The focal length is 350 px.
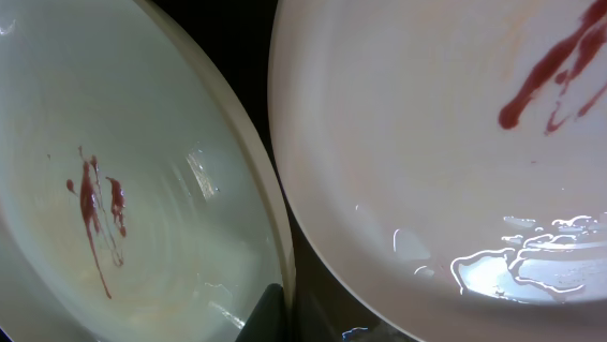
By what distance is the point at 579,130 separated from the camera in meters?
0.111

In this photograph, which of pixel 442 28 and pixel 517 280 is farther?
pixel 517 280

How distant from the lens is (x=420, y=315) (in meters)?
0.130

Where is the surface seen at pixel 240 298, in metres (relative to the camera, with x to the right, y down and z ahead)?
(-0.023, 0.047, 0.126)

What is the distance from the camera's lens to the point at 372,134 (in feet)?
0.406

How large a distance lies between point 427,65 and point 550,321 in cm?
10.5

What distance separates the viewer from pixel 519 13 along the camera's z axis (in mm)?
103

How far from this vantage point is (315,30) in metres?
0.111

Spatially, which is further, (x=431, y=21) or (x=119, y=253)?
(x=119, y=253)

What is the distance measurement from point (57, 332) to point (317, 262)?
0.425 ft

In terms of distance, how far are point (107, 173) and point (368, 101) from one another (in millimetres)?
103

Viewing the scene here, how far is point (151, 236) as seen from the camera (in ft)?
0.456

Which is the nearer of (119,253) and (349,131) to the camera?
(349,131)

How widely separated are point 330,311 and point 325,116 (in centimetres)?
9.0

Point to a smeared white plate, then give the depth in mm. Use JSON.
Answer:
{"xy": [462, 144], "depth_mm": 119}

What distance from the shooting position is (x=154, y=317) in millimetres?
153

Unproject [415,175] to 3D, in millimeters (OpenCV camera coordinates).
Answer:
(40, 2, 126)

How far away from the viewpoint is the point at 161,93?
11.7 cm
